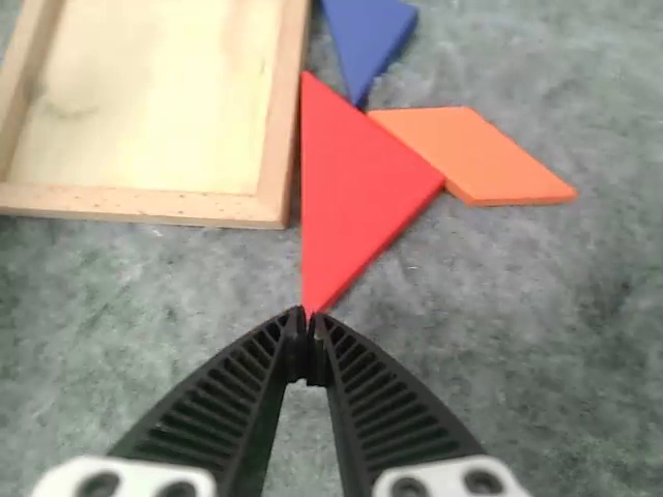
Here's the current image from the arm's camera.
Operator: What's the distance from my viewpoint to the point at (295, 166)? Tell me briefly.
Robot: Depth: 17.3 centimetres.
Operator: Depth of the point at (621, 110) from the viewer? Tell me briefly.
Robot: I'd say 16.8 centimetres.
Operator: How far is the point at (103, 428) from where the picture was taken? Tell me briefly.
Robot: 15.3 centimetres or so.
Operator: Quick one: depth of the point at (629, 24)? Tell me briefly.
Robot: Its depth is about 17.9 centimetres.
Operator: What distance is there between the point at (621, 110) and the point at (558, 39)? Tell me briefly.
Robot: approx 3.7 centimetres
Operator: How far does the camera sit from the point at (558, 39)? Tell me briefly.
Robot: 17.9 centimetres or so.
